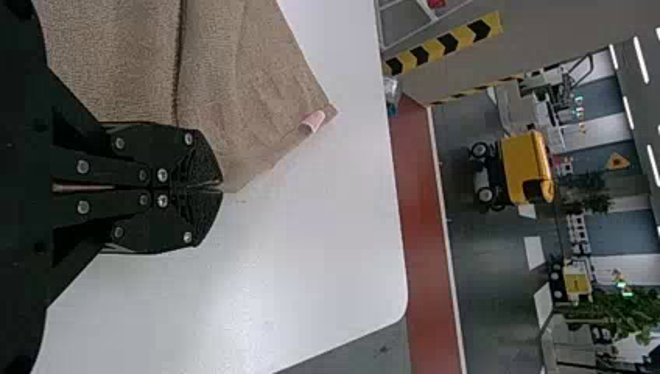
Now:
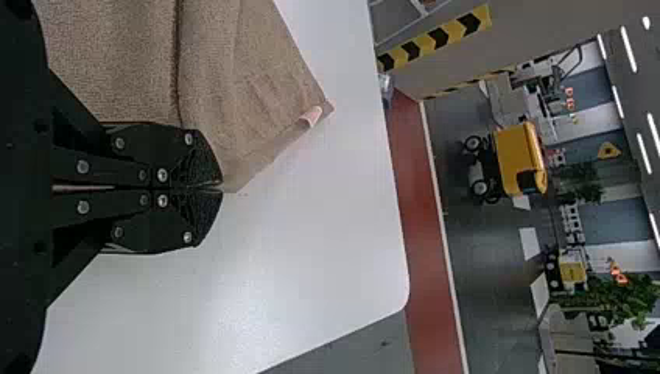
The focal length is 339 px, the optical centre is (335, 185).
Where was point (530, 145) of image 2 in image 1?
[537, 154]
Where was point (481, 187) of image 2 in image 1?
[487, 194]
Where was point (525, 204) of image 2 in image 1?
[531, 213]
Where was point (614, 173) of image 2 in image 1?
[622, 184]
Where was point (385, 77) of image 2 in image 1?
[392, 81]
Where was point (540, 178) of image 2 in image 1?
[547, 187]
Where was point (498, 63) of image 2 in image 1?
[507, 70]
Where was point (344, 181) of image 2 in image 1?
[345, 189]
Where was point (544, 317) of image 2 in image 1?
[546, 327]
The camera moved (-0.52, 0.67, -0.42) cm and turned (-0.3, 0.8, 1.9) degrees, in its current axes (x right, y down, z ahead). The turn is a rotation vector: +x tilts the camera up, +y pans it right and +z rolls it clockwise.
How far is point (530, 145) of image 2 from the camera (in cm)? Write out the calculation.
Same point in image 1: (537, 154)
Lens distortion: small
Without the rotation = (537, 154) rotated by (0.3, -0.8, -1.9) degrees = (530, 146)
Parallax in y = 146 - 145 = 1 px, too small to triangulate
Estimated depth ≈ 352.8 cm
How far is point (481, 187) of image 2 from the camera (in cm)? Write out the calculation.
Same point in image 1: (487, 194)
Lens distortion: small
Without the rotation = (487, 194) rotated by (0.3, -0.8, -1.9) degrees = (482, 187)
Parallax in x = 482 - 481 = 1 px, too small to triangulate
Estimated depth ≈ 378.3 cm
